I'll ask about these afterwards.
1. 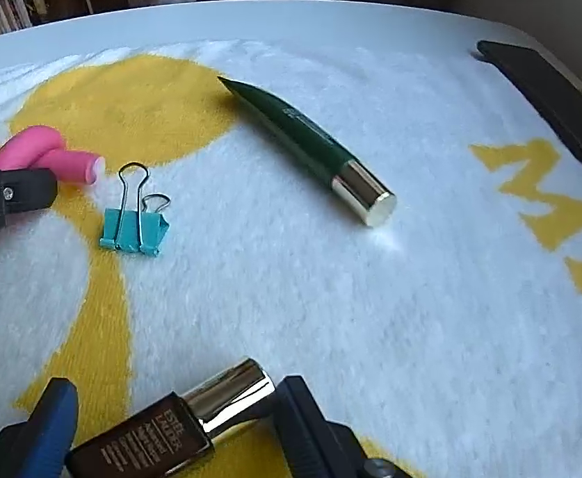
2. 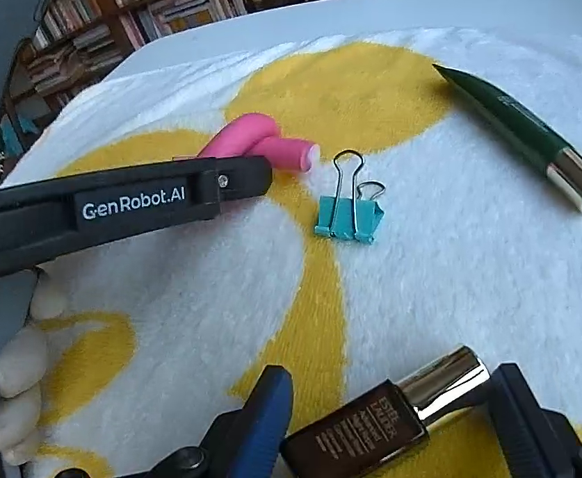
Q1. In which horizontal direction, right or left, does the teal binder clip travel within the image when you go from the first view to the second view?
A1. right

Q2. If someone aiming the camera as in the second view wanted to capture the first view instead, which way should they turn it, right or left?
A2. right

